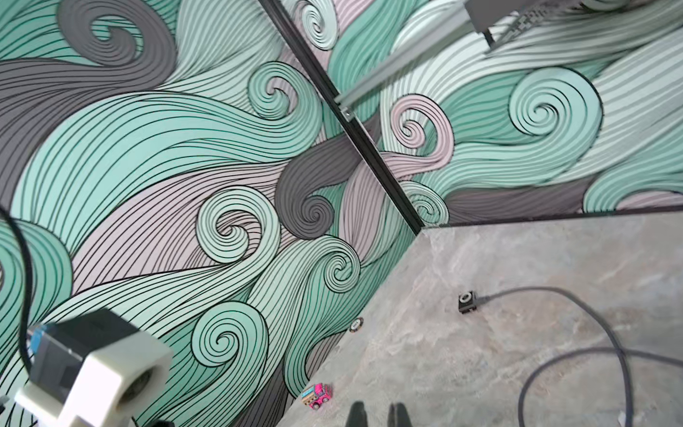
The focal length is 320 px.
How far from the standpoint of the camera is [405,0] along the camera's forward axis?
578 millimetres

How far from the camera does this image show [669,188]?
45.1cm

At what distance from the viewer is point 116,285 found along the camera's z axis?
60.9 cm

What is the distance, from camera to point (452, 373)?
1.544 feet

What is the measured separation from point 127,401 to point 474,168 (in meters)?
0.677

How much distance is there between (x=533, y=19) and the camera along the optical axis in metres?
0.348

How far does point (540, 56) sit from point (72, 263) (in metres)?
0.816

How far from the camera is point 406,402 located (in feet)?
1.584

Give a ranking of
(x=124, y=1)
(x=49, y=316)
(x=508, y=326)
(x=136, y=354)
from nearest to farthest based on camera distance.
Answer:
1. (x=136, y=354)
2. (x=508, y=326)
3. (x=49, y=316)
4. (x=124, y=1)

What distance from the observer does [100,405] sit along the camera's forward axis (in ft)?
0.499

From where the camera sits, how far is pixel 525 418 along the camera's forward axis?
1.166 ft

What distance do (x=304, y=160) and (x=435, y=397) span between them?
1.822 ft

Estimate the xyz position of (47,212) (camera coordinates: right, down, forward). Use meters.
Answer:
(-0.472, 0.001, 0.579)

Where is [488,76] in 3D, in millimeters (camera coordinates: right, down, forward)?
(258, -221, 557)

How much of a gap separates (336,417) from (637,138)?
639 mm

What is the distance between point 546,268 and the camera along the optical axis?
0.507 meters

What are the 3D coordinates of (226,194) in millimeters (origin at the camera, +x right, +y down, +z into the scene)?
(-235, -34, 710)

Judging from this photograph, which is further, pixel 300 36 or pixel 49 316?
pixel 300 36

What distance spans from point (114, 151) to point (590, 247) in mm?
828

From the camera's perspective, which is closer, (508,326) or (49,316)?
(508,326)

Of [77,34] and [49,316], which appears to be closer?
[49,316]

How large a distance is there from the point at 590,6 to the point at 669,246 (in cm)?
32.0

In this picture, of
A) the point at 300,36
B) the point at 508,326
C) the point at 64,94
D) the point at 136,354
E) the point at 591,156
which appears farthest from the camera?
the point at 300,36
